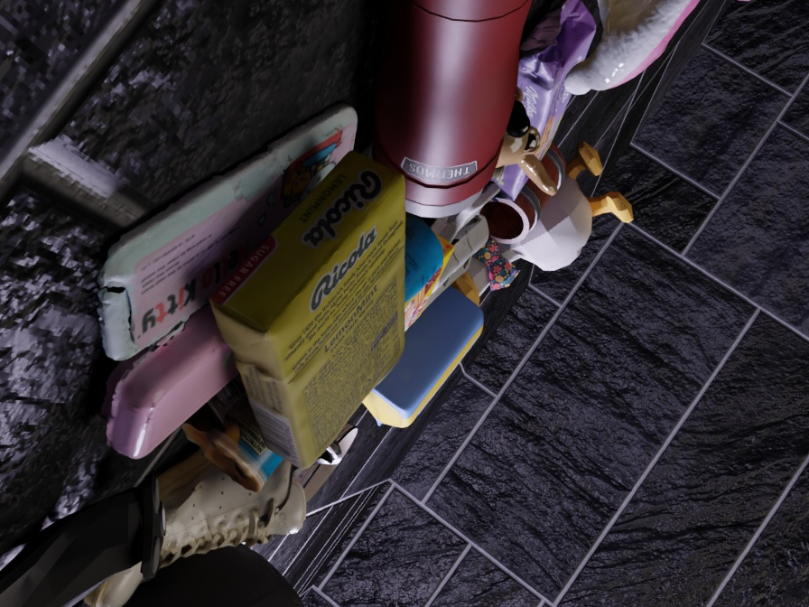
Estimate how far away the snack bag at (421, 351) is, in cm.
101.9
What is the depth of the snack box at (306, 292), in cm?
48.7
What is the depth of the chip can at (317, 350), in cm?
60.6
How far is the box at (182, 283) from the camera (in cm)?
46.9
